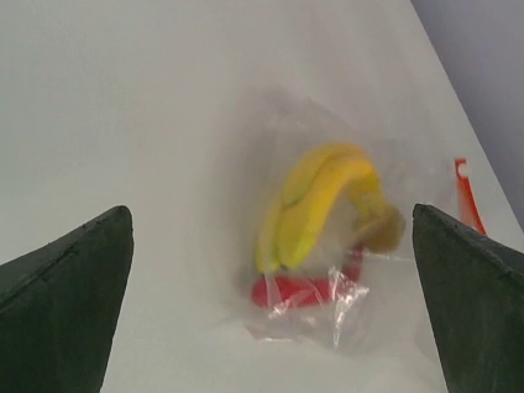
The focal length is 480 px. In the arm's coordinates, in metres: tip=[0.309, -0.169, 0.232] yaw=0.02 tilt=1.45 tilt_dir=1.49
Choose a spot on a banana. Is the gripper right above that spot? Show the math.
Banana: at (334, 169)
Going straight down, the gripper lands at: (64, 334)
Error right in the picture ≈ 0.176 m
Error up in the picture ≈ 0.145 m
Picture right, in the arm's axes = (cos(yaw), sin(yaw)) = (cos(0.02), sin(0.02)) = (1.000, 0.020)
Picture up, in the arm's axes = (-sin(yaw), cos(yaw)) = (-0.020, 1.000)
Move = error right × picture right + error up × picture up = 0.176 × (1.000, 0.020) + 0.145 × (-0.020, 1.000) = (0.173, 0.149) m
Target = tip + move = (0.309, -0.169) + (0.173, 0.149) = (0.482, -0.020) m
Distance to move = √(0.173² + 0.149²) = 0.228 m
Lined up (within 0.02 m)? 0.228 ≥ 0.02, so no
